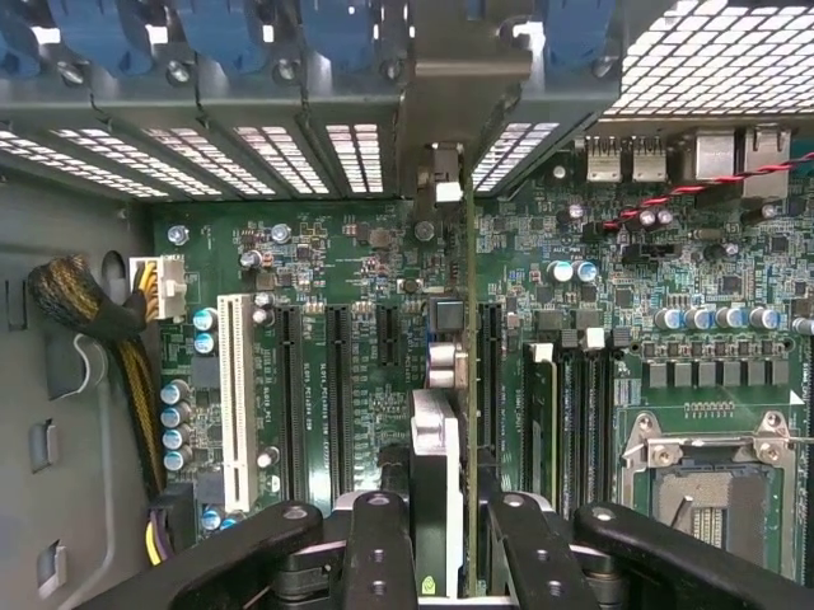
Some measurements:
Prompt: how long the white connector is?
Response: 8 centimetres

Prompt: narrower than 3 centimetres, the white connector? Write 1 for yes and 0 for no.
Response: 1

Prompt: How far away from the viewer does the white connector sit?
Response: 19 centimetres

